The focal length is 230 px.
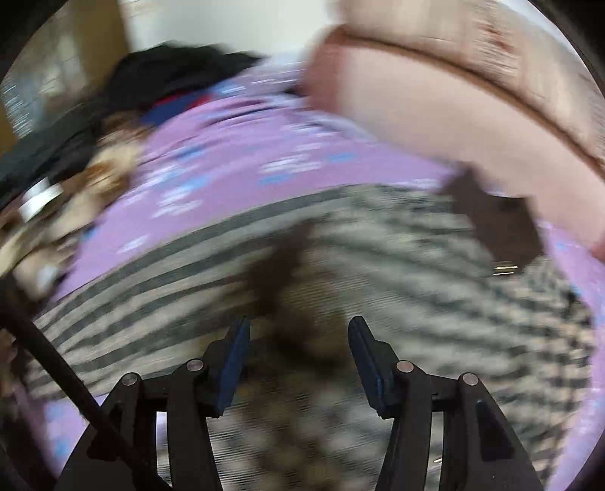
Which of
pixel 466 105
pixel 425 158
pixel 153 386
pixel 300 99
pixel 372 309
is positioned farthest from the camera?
pixel 300 99

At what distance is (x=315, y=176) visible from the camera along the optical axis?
29.9 cm

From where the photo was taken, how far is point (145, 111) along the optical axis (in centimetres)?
36.6

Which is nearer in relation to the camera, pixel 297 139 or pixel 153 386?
pixel 153 386

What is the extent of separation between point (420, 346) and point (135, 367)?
231 mm

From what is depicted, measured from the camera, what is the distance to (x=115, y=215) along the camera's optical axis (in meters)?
0.284

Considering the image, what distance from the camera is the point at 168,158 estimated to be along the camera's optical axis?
32.3 centimetres

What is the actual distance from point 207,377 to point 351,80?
38.8cm

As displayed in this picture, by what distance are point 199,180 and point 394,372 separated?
0.334 m

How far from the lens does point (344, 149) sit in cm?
34.2

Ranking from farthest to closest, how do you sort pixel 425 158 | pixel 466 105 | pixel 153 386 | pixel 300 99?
pixel 300 99
pixel 425 158
pixel 466 105
pixel 153 386

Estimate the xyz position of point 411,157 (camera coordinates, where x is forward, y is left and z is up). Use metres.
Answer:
(0.302, -0.173, 0.157)

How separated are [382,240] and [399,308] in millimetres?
70

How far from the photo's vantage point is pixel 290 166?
1.031ft

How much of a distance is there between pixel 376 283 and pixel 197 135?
0.366m

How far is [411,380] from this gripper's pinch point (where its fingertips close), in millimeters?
78

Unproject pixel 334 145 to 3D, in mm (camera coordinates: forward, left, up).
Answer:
(348, -58, 188)

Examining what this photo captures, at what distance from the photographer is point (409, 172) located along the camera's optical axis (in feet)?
0.974

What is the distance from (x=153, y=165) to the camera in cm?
32.1

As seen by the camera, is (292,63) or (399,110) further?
(292,63)

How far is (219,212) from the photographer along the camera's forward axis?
270 millimetres

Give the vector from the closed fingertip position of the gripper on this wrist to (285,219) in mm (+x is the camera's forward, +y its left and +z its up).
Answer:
(88, 14, 75)

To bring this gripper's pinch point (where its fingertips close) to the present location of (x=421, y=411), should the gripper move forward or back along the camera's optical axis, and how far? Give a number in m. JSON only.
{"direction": "back", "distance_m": 0.082}

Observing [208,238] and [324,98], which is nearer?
[208,238]

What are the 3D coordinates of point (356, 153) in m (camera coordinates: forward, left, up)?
(0.338, -0.093, 0.171)

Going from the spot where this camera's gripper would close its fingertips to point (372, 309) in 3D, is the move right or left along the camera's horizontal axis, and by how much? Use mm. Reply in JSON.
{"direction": "right", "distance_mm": 55}

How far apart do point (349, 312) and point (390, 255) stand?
0.232 feet
